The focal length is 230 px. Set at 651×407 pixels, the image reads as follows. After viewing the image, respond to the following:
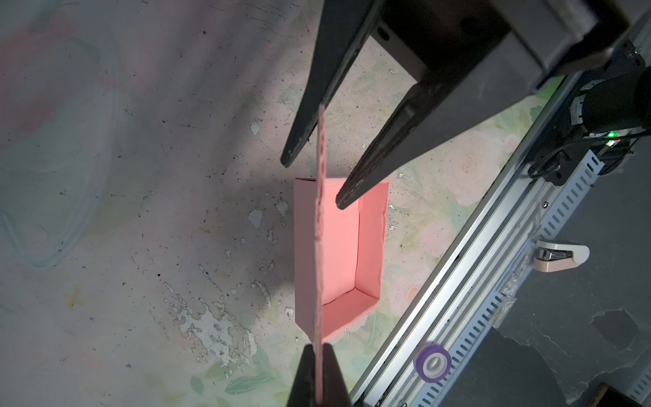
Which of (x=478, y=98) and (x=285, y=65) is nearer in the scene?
(x=478, y=98)

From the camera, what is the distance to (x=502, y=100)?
0.074m

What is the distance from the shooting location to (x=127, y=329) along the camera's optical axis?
0.287 meters

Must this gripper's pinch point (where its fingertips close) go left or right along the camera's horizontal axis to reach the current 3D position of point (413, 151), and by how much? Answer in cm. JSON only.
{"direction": "right", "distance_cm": 3.9}

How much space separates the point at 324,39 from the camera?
7.7cm

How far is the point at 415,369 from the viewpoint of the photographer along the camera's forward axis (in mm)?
347

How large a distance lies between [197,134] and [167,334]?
23.7 centimetres

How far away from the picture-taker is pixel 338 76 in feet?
0.280

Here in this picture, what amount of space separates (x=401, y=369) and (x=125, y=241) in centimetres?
41.5

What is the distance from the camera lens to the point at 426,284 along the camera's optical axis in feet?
1.107

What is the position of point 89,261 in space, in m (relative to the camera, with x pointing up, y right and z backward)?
(-0.043, -0.270, -0.270)

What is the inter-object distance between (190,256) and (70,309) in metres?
0.152

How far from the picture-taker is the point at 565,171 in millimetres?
330

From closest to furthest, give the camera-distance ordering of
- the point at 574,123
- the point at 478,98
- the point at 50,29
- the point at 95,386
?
the point at 478,98 → the point at 50,29 → the point at 95,386 → the point at 574,123

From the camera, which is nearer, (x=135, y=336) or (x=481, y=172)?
(x=135, y=336)

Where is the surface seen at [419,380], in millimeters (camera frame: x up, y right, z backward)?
(-231, 161, -356)

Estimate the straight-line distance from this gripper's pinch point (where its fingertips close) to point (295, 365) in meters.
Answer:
0.270

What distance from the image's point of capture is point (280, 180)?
28.7cm

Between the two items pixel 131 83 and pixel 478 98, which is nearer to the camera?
pixel 478 98

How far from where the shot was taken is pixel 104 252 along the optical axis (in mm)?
271

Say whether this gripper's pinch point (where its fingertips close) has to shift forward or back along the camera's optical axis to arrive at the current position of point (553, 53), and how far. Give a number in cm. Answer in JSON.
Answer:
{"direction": "back", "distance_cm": 2.7}

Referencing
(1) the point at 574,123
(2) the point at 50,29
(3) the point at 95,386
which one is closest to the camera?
(2) the point at 50,29

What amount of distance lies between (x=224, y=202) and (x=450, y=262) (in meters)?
0.324

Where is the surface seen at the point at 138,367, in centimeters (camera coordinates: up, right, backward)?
(-17.5, -23.1, -29.5)

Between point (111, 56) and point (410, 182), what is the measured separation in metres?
0.374

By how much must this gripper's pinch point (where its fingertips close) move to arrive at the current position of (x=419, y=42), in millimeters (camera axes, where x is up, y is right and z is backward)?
(128, 48, -11)

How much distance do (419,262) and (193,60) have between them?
0.372m
